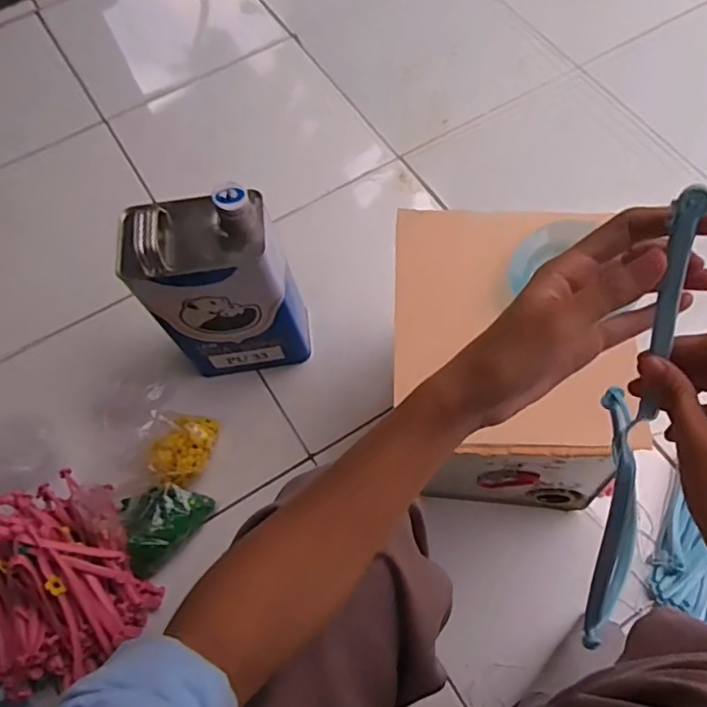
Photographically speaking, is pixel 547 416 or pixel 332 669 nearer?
pixel 332 669

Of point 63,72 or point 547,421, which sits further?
point 63,72

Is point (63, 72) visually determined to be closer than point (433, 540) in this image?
No

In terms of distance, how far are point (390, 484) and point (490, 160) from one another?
80.1 centimetres

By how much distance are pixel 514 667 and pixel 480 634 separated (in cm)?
5.2

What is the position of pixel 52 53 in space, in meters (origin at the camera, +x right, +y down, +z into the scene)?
(-0.613, -0.612, 1.336)

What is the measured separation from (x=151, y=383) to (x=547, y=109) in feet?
2.426

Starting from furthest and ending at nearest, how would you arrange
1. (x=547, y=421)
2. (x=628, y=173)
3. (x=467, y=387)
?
(x=628, y=173) > (x=547, y=421) > (x=467, y=387)

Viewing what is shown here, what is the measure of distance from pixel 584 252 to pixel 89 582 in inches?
25.75

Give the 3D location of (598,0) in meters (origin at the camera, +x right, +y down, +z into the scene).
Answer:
(0.489, -0.692, 1.158)

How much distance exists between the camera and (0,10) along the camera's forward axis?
1.267 meters

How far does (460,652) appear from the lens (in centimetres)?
62.7

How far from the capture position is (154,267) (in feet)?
2.165

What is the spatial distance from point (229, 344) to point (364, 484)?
1.743 ft

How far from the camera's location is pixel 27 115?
1.343 m

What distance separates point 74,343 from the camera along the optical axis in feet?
2.962

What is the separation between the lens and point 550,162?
920 mm

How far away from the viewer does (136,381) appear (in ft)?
2.693

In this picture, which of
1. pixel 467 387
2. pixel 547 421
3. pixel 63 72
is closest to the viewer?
pixel 467 387

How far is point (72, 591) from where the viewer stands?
0.658 metres

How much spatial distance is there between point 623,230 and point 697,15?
1.166 m

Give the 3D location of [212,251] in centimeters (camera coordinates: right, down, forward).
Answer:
(-15.1, -10.9, 66.9)

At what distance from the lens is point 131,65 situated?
150.4 centimetres
